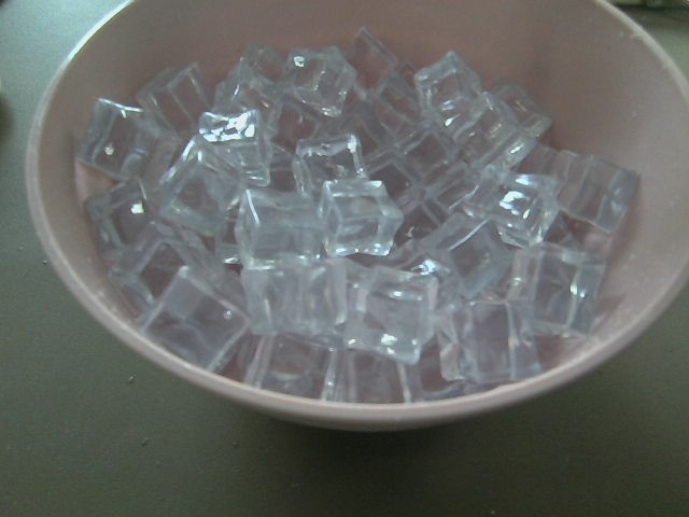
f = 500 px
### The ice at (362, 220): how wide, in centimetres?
The ice at (362, 220): about 2.9 centimetres.

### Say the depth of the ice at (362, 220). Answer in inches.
Roughly 6.9 inches.

